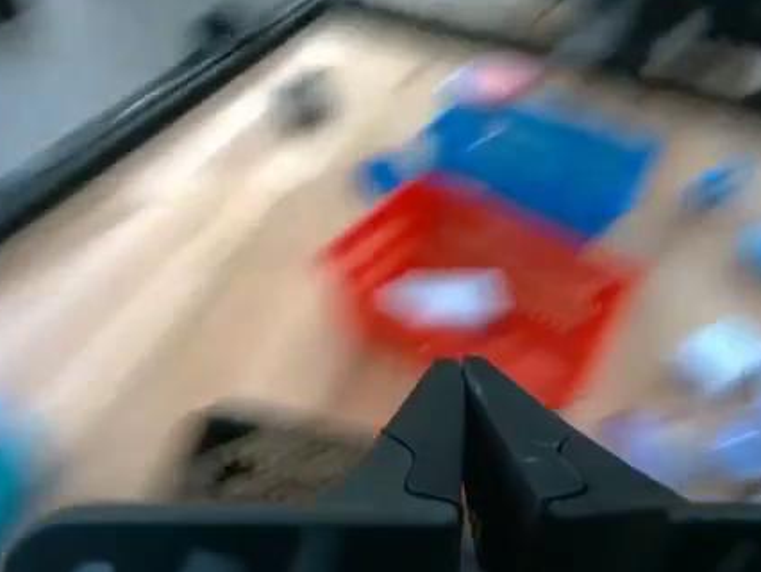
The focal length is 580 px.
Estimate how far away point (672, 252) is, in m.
0.445
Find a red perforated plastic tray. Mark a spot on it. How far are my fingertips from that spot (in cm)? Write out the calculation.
Where the fingertips would meet: pixel (460, 380), depth ≈ 11.0 cm
Red perforated plastic tray: pixel (440, 227), depth ≈ 38.3 cm
Ahead = object depth - fingertip depth = 38.3 - 11.0 = 27.3 cm
Right of the fingertips ≈ 1.2 cm
Down from the fingertips ≈ -5.3 cm
Total distance = √(ahead² + right² + down²) = √(27.3² + 1.2² + (-5.3)²) = 27.8 cm
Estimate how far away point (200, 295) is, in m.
0.354
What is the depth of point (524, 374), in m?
0.336
